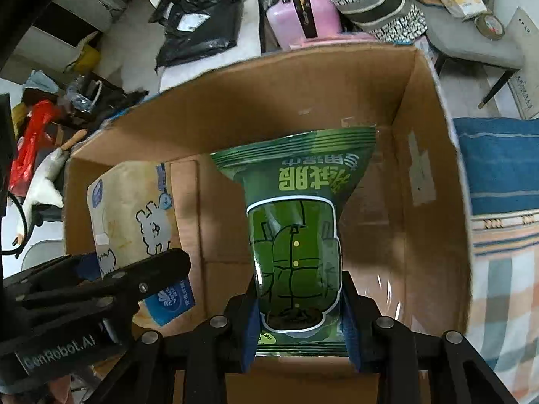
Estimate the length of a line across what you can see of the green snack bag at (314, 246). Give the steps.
Actual size: about 8.0 cm
Endpoints: (291, 135), (328, 312)
Apparent size = sqrt((328 - 291)^2 + (312 - 135)^2) = 181 px
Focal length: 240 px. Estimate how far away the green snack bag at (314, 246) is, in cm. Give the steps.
Depth = focal length * actual size / apparent size = 240 * 8.0 / 181 = 10.6 cm
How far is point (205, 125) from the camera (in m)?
0.179
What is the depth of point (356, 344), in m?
0.071
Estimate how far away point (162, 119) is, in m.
0.157
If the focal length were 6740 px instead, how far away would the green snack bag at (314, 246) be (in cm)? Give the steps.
Depth = focal length * actual size / apparent size = 6740 * 8.0 / 181 = 297.9 cm
